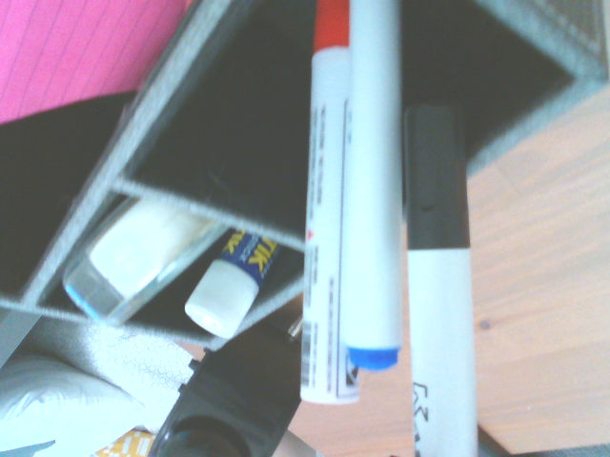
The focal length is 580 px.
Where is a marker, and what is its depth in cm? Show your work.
Position in the image: (440, 286)
Opposite edges: (408, 283), (471, 280)
Size in the image = √((471 - 408)² + (283 - 280)²) = 63 px
Real size ≈ 1.3 cm
Distance = focal length × real size / size in the image = 580 × 1.3 / 63 = 12.0 cm
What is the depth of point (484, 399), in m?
0.332
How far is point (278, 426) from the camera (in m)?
0.282
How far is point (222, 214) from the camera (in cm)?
15.2
